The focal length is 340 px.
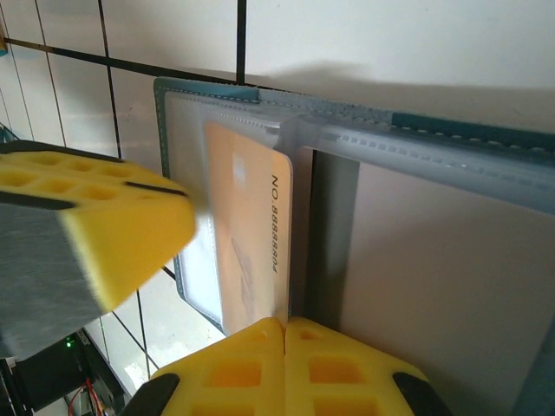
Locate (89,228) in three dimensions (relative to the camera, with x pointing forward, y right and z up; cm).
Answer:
(9.3, -5.1, -0.5)

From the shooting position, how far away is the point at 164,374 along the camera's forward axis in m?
0.064

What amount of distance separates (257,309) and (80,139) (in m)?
0.194

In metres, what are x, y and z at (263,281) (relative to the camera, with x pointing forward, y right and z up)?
(0.094, -0.004, -0.019)

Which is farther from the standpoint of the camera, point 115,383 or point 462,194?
point 115,383

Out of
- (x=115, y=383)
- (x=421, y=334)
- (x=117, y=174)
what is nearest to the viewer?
(x=421, y=334)

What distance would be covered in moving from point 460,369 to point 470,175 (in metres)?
0.041

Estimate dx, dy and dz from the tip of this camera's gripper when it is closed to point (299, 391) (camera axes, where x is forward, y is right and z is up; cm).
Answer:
(-3.5, 0.2, 0.4)

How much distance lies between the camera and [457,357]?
71 millimetres

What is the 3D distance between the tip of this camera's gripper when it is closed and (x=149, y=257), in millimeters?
50

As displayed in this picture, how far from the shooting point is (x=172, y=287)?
7.29 inches

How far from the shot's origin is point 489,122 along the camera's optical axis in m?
0.062

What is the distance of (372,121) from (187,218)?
0.070 m

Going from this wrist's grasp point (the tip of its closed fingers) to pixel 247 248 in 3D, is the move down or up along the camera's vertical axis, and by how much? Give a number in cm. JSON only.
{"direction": "up", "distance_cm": 2.4}

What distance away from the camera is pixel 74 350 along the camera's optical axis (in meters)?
0.392

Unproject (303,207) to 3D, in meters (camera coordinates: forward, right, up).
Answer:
(0.089, 0.007, 0.001)

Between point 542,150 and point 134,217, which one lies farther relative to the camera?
point 134,217

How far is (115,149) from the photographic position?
0.189 metres

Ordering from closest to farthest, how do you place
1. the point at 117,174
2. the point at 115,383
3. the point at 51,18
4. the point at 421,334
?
1. the point at 421,334
2. the point at 117,174
3. the point at 51,18
4. the point at 115,383

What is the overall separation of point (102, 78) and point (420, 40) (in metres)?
0.164

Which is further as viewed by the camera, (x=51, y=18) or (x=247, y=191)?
(x=51, y=18)

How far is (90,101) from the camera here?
0.195m

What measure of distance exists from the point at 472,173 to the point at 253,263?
0.059m

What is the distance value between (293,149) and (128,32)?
110mm

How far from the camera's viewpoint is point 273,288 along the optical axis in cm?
9.0

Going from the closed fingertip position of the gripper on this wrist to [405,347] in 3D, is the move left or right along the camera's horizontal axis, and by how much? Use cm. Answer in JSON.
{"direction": "right", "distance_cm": 2.8}

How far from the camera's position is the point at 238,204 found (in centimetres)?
9.9
